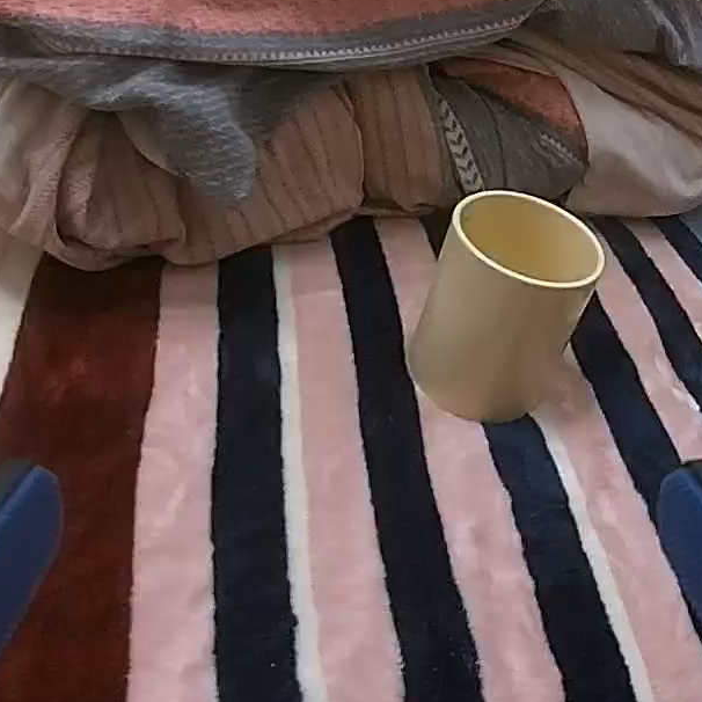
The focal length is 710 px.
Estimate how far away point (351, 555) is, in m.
0.28
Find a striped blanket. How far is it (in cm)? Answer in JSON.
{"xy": [249, 517], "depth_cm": 29.0}
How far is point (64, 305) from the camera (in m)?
0.37
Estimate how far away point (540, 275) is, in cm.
38.3
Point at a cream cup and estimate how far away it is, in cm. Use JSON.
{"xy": [506, 305], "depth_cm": 32.3}
